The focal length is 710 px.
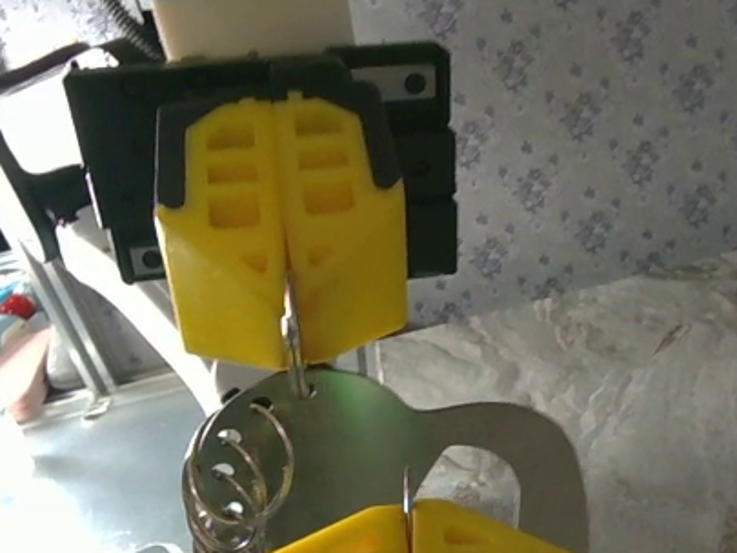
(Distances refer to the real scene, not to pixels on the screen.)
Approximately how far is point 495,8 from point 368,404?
1.934 ft

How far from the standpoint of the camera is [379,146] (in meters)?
0.154

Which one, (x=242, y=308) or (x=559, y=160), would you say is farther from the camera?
(x=559, y=160)

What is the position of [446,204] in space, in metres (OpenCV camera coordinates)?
(0.023, -0.021, 0.205)

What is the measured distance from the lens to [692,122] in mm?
702

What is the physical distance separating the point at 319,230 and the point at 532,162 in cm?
61.0

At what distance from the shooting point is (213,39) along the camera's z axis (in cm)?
19.1

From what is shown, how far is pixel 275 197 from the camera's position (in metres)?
0.144

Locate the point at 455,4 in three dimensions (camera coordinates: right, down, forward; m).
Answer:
(0.079, -0.247, 0.640)

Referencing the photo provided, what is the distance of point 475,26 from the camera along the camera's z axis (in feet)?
2.130

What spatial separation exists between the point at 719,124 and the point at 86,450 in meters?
0.703

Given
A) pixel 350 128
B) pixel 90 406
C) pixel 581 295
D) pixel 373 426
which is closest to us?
pixel 373 426

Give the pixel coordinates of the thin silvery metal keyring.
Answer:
[239,481]

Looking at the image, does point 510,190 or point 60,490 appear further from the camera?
point 510,190

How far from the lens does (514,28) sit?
0.652 metres

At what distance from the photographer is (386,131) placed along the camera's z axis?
0.157 meters

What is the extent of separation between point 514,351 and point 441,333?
84mm

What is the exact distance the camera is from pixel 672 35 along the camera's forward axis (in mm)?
663
